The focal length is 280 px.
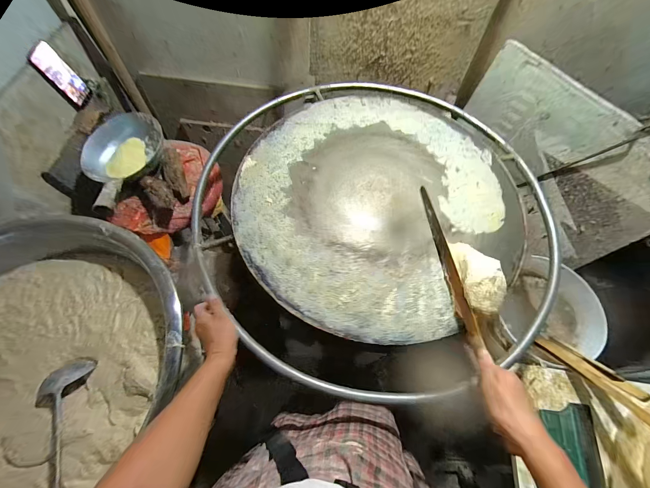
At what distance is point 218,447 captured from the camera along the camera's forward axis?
0.885 meters

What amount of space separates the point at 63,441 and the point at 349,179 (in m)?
0.728

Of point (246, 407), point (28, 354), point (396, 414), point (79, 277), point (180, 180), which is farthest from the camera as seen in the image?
point (396, 414)

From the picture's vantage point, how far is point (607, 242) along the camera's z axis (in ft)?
2.522

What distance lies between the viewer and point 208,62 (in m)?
0.926

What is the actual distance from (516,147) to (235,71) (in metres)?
0.936

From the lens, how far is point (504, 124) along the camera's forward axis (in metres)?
0.851

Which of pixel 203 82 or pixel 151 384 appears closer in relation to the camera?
pixel 151 384

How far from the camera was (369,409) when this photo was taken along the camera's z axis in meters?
0.545

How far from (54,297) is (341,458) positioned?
0.701 m

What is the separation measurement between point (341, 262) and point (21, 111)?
0.918 m

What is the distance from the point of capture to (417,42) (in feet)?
2.642

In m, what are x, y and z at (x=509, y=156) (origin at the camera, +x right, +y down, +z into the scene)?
(0.485, -0.231, 0.727)

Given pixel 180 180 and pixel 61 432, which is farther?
pixel 180 180

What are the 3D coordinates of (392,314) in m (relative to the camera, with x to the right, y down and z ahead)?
(0.123, 0.129, 0.503)

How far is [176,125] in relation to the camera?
1.133 metres

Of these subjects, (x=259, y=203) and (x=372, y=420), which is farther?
(x=259, y=203)

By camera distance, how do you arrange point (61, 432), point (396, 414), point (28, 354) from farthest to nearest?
point (396, 414)
point (28, 354)
point (61, 432)

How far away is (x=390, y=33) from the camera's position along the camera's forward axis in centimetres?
79.1

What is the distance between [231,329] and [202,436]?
15.8 centimetres

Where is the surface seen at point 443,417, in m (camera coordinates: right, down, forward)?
(0.507, 0.743, 1.180)

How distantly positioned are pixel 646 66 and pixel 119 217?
5.055 feet

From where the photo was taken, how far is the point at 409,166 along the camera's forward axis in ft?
2.140
